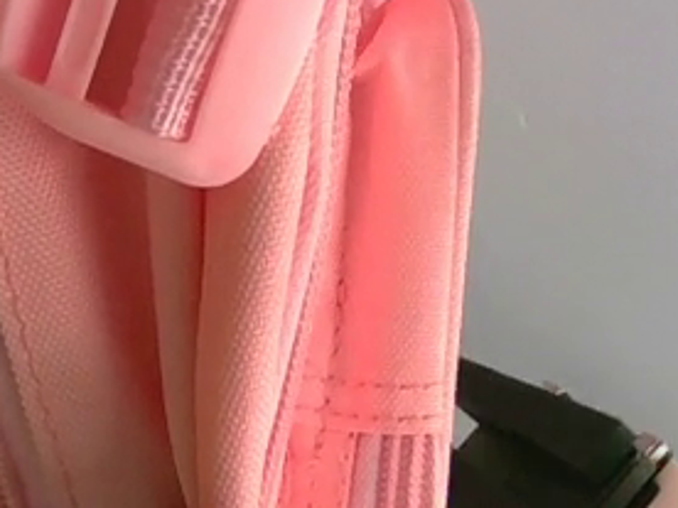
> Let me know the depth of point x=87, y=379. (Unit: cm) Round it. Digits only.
13
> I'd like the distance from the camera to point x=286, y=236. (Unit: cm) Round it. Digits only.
13
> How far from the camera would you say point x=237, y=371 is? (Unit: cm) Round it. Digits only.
12
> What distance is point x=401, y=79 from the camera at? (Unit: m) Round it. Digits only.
0.16
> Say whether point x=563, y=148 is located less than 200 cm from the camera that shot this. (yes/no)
Yes.
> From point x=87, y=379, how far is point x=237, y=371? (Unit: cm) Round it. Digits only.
2
